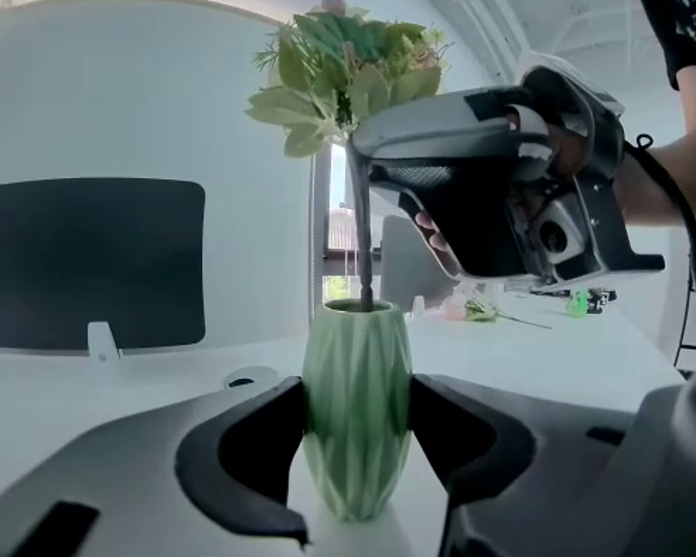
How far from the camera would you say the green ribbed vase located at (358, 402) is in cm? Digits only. 7.3
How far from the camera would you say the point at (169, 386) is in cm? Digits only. 18.5
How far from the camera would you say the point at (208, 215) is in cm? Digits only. 40.6
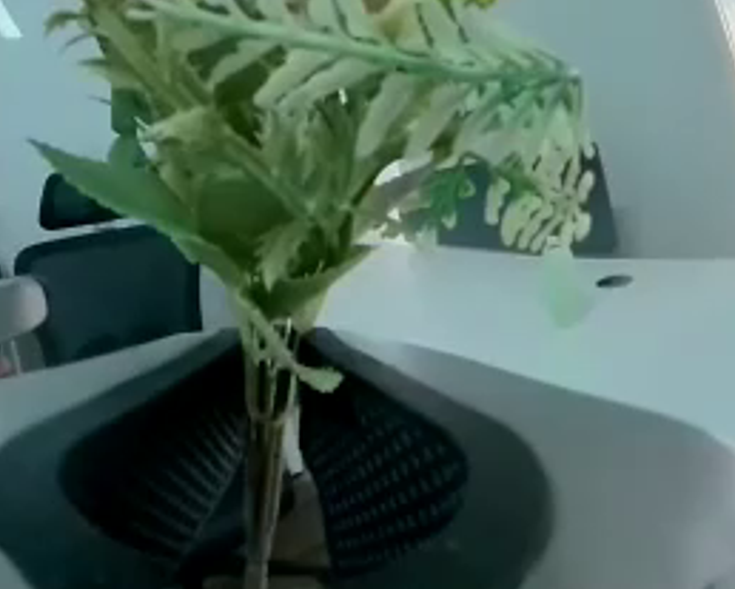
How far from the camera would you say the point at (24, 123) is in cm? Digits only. 107.8
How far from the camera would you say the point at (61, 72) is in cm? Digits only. 109.7
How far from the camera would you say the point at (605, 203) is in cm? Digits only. 85.2
